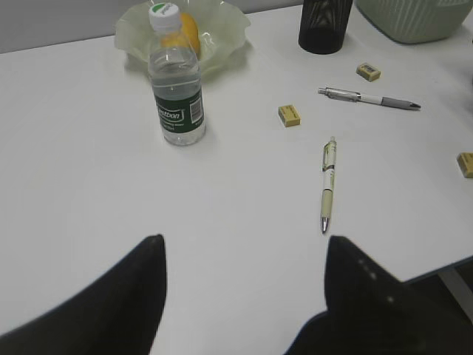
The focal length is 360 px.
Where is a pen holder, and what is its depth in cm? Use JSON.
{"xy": [324, 18], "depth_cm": 58.1}
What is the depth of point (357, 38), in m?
0.658
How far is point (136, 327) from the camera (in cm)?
9.2
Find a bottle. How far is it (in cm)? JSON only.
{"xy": [173, 66], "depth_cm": 40.1}
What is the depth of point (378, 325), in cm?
7.8
